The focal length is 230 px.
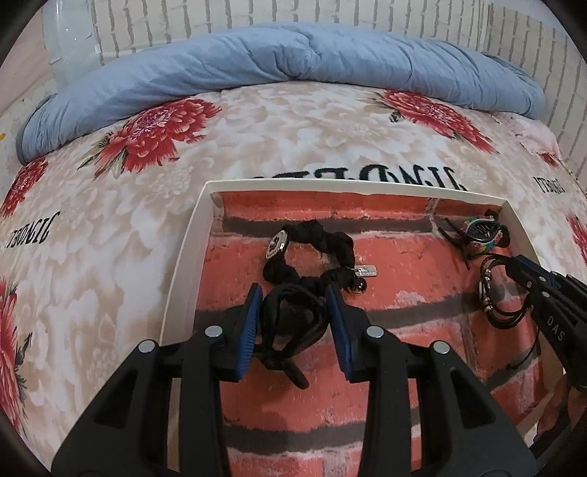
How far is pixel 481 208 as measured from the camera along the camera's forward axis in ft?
0.61

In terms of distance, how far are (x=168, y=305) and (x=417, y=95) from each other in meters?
0.65

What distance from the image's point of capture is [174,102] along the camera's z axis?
1.265ft

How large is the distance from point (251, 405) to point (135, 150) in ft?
1.18

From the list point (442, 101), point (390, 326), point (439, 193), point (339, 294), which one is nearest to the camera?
point (339, 294)

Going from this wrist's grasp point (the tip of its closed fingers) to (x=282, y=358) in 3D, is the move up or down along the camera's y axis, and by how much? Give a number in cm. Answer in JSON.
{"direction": "down", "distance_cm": 2.6}

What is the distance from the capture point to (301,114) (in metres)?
0.32

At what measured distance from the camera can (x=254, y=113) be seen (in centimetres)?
32.1

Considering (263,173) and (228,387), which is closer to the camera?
(228,387)

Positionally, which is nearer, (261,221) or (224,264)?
(224,264)

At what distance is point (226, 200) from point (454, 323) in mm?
212

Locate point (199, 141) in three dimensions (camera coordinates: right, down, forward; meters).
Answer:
(-0.132, -0.130, 0.281)

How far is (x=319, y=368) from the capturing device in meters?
0.12

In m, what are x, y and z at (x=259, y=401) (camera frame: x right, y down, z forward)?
(-0.020, 0.100, 0.107)

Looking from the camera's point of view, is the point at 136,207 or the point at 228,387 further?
the point at 136,207

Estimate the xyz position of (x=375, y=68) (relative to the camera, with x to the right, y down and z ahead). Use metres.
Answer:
(0.189, -0.382, 0.396)

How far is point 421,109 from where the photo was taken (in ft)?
1.25

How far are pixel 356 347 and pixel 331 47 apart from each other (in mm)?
553

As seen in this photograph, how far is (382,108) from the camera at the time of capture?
0.36 m

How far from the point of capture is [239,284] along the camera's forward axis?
15.3cm

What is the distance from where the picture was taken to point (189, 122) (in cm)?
32.4

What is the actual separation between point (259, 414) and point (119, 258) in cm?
17.3

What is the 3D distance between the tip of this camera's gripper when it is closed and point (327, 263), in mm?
45

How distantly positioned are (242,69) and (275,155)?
1.000 feet

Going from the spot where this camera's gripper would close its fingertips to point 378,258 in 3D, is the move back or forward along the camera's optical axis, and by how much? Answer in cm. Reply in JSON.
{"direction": "forward", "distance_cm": 3.8}

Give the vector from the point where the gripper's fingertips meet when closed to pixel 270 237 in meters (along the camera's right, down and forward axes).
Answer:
(-0.018, -0.032, 0.047)

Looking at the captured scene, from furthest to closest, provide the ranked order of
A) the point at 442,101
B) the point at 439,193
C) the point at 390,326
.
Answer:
the point at 442,101
the point at 439,193
the point at 390,326
